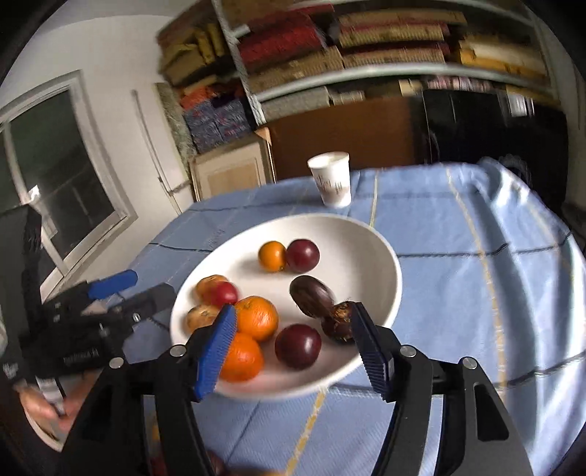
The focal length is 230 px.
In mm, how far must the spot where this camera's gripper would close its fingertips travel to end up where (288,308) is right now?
113

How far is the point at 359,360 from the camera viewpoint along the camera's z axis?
139mm

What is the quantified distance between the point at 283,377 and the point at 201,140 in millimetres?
1695

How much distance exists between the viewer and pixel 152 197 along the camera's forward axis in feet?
4.093

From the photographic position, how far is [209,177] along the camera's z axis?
1.392 metres

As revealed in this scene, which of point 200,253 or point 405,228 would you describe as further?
point 200,253

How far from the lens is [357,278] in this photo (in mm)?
241

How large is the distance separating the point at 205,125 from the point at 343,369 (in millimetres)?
1687

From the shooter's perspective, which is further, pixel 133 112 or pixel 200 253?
pixel 133 112

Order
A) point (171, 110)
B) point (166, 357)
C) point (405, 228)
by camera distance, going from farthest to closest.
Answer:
point (171, 110) > point (405, 228) > point (166, 357)

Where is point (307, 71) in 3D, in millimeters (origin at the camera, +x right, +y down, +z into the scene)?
(64, -914, 892)

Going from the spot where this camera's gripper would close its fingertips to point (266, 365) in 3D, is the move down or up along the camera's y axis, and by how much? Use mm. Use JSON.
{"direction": "down", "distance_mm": 65}

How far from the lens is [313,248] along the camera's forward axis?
0.847 feet

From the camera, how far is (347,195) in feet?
1.264

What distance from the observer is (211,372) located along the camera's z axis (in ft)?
0.253

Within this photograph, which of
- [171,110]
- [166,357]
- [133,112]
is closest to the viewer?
[166,357]

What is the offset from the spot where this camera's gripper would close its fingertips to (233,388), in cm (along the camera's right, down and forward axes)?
(-4.8, 7.0, 1.7)

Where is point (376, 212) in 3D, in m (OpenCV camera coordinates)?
(0.132, -0.060, 0.344)

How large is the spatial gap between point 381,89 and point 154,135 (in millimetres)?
1432

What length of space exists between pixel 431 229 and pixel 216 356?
0.302 m

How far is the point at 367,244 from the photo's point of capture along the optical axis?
0.820 ft

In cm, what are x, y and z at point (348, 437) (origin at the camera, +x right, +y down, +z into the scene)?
(4.0, 13.8, 12.1)

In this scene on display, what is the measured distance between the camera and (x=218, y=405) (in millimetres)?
165

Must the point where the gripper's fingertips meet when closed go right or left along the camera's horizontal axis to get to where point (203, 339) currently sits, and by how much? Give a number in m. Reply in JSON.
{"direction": "left", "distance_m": 0.039}

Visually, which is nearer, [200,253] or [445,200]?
[445,200]

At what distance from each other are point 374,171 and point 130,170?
1390mm

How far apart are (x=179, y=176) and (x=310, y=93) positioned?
3.427 ft
